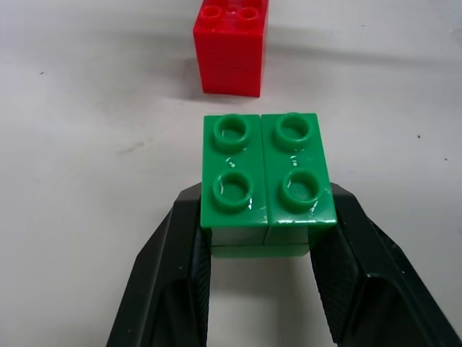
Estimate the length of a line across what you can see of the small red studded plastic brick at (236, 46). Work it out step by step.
True size ~ 3.0 cm
Opposite edges: (195, 43), (263, 48)
Apparent size = sqrt((263 - 195)**2 + (48 - 43)**2) = 68 px
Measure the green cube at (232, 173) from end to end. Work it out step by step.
True size ~ 3.7 cm
Opposite edges: (231, 114), (234, 245)
Apparent size = sqrt((234 - 231)**2 + (245 - 114)**2) = 131 px
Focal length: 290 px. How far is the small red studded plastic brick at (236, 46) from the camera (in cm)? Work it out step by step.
Depth = focal length * true size / apparent size = 290 * 3.0 / 68 = 12.8 cm
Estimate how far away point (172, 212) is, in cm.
7.6
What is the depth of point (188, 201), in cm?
8.0
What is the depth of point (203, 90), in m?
0.146
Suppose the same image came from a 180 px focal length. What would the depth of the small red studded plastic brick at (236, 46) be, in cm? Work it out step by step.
Depth = focal length * true size / apparent size = 180 * 3.0 / 68 = 7.9 cm
